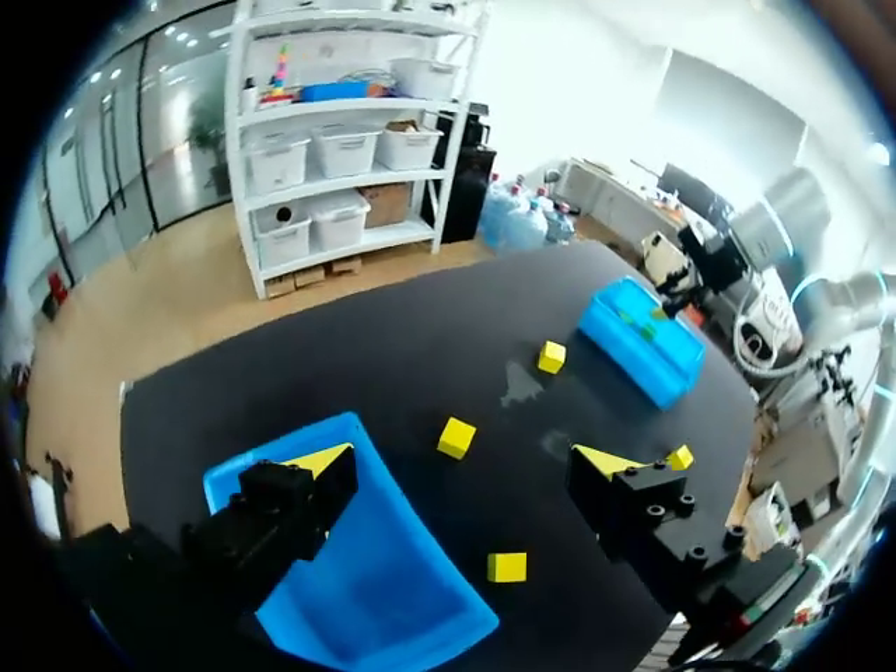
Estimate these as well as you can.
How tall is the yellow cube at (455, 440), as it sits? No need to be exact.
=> about 3 cm
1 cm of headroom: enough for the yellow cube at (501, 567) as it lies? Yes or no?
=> no
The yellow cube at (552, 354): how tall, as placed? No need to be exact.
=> about 3 cm
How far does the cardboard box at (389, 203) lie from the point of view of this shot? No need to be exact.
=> about 152 cm
